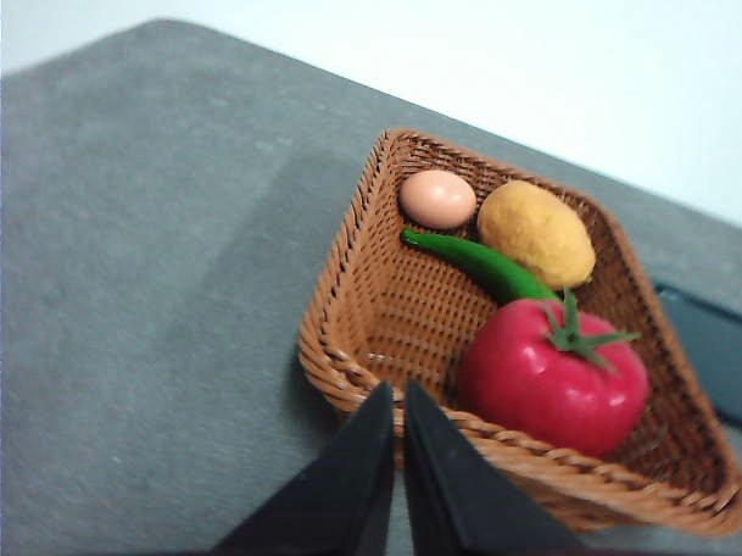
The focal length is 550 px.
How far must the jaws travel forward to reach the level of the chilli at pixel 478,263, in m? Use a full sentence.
Along the gripper's pointing direction, the chilli at pixel 478,263 lies ahead of the fingertips by 0.242 metres.
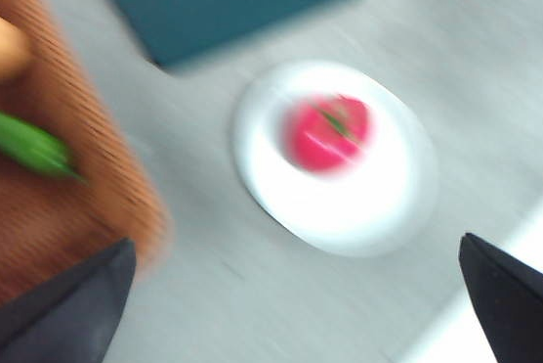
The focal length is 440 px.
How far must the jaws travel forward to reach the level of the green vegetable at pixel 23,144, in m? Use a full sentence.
Along the gripper's pointing direction, the green vegetable at pixel 23,144 lies ahead of the fingertips by 0.188 metres.
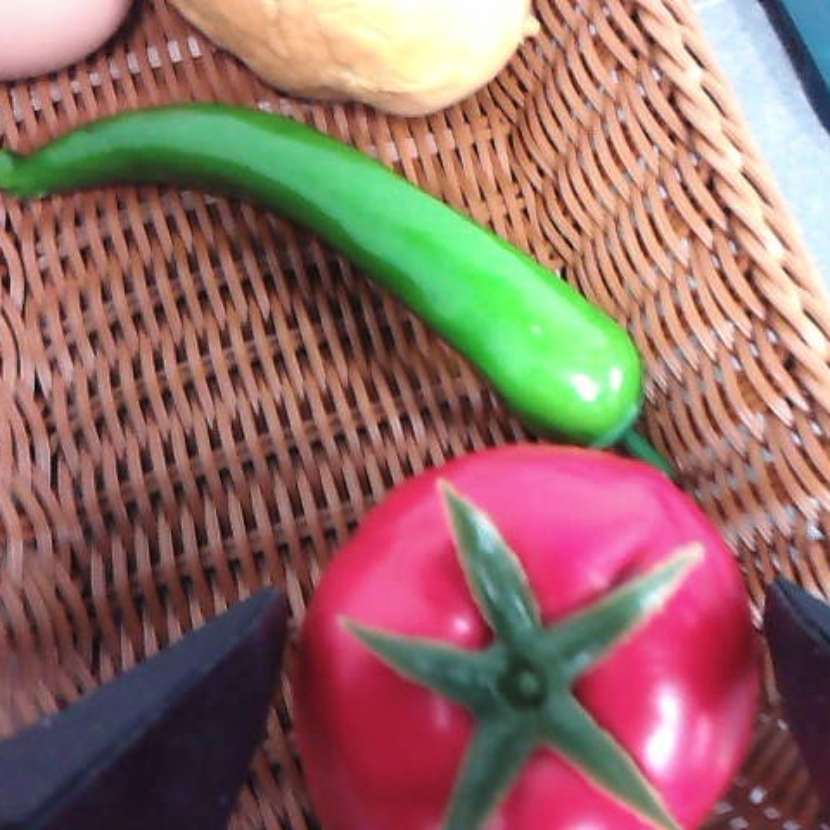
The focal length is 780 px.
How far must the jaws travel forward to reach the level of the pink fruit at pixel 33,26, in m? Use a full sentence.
Along the gripper's pointing direction, the pink fruit at pixel 33,26 lies ahead of the fingertips by 0.094 metres.
